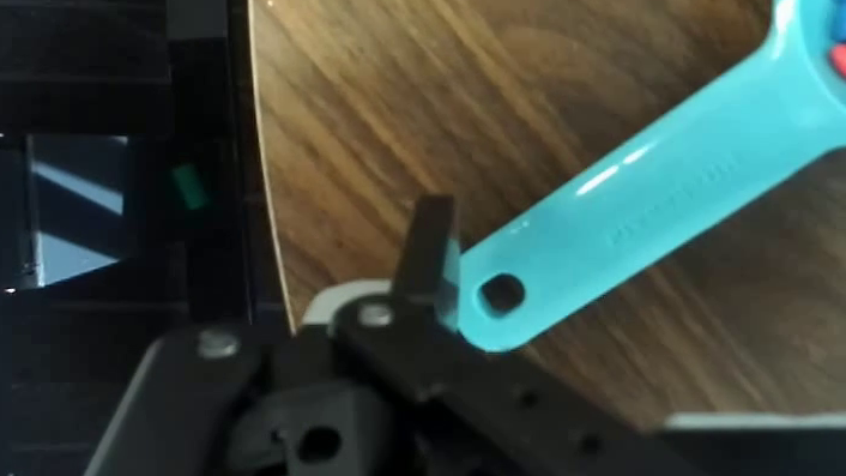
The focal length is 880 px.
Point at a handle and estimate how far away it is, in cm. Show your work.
Pixel: (750, 130)
Edges: (606, 156), (667, 253)
Span in pixels = √((667 − 606)² + (253 − 156)²) = 115 px
True span ≈ 2.4 cm
Depth = focal length × true span / span in pixels = 880 × 2.4 / 115 = 18.4 cm
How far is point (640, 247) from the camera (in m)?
0.18
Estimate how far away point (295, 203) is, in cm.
18.6
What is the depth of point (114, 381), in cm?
112.3
